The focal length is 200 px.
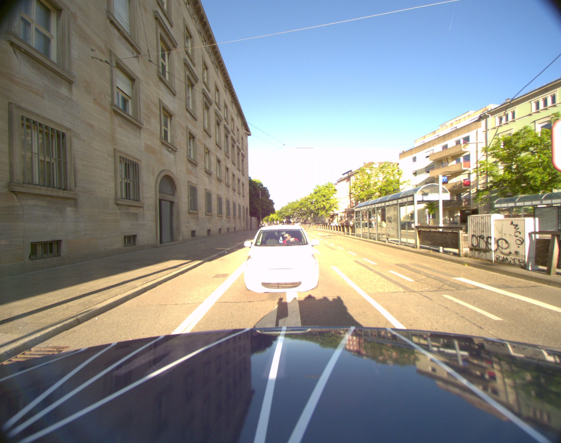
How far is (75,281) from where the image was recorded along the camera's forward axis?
575 cm

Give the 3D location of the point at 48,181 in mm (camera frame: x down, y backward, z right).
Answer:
(-1214, -6467, -7207)

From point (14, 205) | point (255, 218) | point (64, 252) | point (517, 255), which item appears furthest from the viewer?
point (255, 218)

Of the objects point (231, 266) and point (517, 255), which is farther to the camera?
point (231, 266)

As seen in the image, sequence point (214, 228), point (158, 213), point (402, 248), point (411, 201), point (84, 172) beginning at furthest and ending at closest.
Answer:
1. point (214, 228)
2. point (158, 213)
3. point (402, 248)
4. point (411, 201)
5. point (84, 172)

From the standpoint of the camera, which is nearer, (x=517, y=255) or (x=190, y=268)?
(x=517, y=255)

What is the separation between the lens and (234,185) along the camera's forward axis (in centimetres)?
3050

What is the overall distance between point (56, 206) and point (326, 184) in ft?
217

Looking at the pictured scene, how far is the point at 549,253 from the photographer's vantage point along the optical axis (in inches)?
182

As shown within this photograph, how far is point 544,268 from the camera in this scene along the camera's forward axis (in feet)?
15.7

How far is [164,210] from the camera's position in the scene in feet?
43.0

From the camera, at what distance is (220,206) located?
2299 centimetres

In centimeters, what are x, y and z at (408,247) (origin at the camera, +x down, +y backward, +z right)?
(140, -1089, 698)

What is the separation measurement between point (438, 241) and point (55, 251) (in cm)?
1372

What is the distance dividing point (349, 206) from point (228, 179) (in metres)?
45.8

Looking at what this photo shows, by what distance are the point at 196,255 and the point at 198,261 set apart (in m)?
1.75

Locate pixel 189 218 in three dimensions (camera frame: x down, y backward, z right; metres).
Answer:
(-0.17, -15.69, -6.99)

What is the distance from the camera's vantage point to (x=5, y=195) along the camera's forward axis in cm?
557

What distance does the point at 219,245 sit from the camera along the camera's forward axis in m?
14.8

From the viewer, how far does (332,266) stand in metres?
7.48

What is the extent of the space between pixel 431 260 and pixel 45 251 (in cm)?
1320

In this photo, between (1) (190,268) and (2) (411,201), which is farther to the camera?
(2) (411,201)

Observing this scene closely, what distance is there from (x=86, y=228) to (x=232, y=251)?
6794 millimetres
